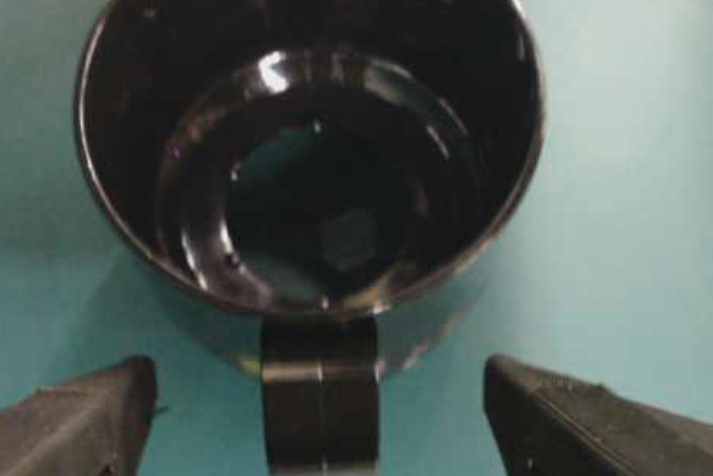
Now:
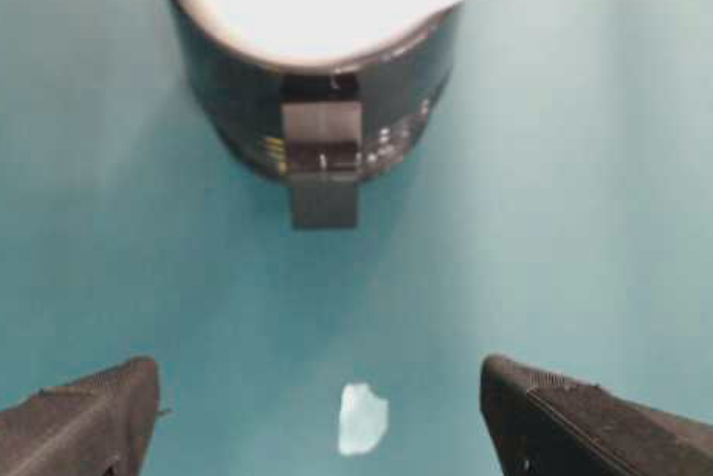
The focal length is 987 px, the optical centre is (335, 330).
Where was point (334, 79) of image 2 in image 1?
[338, 327]
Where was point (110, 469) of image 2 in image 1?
on the gripper
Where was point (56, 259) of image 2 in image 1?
out of view
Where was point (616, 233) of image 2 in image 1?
out of view
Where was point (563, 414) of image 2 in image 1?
on the gripper
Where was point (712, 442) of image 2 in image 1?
on the gripper
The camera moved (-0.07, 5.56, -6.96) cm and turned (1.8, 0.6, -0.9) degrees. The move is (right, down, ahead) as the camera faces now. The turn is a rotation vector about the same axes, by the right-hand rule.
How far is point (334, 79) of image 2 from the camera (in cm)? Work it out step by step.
Match in image 1: (338, 327)
Lens distortion: small
With the camera's turn undone = (338, 327) rotated by (-1.8, -0.6, 0.9) degrees = (327, 358)
Shift in y = 358 − 79 = 279 px
Pixels from centre = 358 − 330 = 28 px
Depth = (focal length × move down − pixels from centre × move ahead) / shift = (987 × 5.56 − 28 × (-6.96)) / 279 = (5487.72 − (-194.88)) / 279 = 5682.6 / 279 = 20.4 cm
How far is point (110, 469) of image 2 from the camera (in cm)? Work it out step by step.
Match in image 1: it moves with the camera, so can't triangulate
Depth ≈ 14.0 cm
